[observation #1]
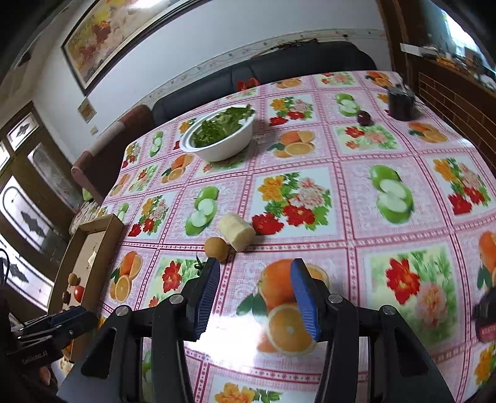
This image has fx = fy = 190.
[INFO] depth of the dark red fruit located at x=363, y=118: 259 mm
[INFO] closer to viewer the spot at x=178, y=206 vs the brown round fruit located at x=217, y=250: the brown round fruit located at x=217, y=250
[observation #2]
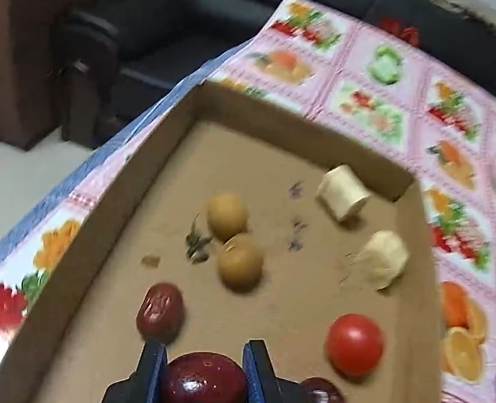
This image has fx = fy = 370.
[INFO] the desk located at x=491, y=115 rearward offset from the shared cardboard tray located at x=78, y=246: 327 mm
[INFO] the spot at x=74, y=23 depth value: 1069 mm
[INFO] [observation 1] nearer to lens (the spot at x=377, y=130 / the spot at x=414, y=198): the spot at x=414, y=198
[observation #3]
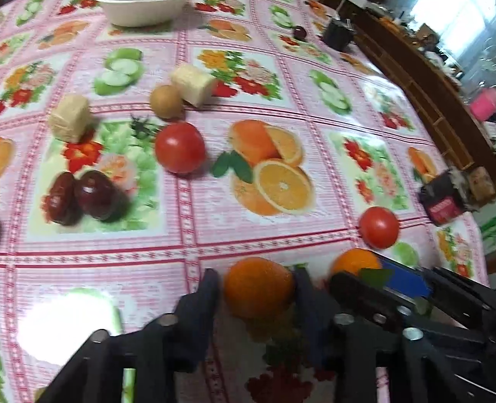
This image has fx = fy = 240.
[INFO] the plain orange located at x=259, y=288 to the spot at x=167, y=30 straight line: 314 mm
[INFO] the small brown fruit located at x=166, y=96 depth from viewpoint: 157 mm
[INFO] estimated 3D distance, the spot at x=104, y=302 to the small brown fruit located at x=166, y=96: 143 mm
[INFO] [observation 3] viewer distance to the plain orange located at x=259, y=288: 101 mm
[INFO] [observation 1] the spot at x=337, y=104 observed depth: 321 mm
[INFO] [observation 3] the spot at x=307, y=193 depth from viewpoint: 177 mm
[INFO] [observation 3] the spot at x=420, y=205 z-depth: 226 mm
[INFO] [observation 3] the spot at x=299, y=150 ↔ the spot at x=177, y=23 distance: 258 mm
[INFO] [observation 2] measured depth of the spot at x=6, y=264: 182 mm
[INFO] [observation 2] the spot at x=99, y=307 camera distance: 179 mm
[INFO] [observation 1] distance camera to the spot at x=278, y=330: 138 mm
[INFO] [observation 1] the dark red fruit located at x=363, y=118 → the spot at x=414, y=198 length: 179 mm
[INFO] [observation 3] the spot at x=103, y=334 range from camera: 64 mm
